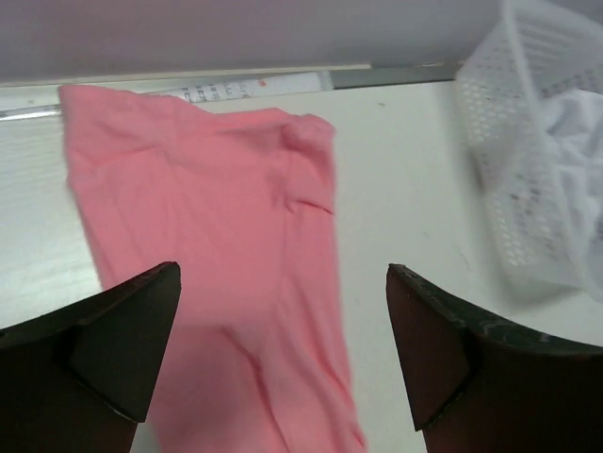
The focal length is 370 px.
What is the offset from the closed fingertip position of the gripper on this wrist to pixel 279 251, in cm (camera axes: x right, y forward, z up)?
(-0.8, 19.2, -0.3)

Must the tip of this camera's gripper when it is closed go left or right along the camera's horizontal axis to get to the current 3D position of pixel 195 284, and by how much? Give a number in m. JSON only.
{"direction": "left", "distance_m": 0.075}

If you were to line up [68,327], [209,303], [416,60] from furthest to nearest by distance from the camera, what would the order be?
[416,60] → [209,303] → [68,327]

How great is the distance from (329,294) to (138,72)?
262 mm

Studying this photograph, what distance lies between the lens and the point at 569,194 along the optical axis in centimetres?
47.4

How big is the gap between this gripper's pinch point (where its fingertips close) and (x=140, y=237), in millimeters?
181

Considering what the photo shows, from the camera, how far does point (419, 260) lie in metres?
0.421

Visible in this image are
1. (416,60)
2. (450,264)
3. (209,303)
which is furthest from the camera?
(416,60)

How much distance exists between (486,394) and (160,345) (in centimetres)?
10.4

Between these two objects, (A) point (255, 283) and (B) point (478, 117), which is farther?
(B) point (478, 117)

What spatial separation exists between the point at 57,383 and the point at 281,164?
0.995ft

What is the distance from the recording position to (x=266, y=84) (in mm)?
377

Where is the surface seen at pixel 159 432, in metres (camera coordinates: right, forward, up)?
(-0.098, 0.266, -0.147)

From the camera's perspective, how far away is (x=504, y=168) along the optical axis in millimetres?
421

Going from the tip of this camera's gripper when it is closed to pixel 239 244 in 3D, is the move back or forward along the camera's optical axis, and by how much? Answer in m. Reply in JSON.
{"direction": "forward", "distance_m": 0.176}

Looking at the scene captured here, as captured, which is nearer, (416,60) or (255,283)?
(255,283)

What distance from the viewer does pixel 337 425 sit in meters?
0.327

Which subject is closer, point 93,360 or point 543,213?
point 93,360

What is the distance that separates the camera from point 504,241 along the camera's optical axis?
44.2cm

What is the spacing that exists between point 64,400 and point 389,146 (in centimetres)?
41.4

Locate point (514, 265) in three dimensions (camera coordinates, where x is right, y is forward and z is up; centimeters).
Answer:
(26.2, 43.5, -4.2)

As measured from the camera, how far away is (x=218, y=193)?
1.068 ft

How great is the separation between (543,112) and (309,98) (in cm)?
31.1

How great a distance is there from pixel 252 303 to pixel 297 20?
0.247m

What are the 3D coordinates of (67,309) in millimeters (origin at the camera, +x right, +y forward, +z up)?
(-60, 96, -21)

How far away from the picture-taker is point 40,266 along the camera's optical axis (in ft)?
0.834

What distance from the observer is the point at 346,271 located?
1.218ft
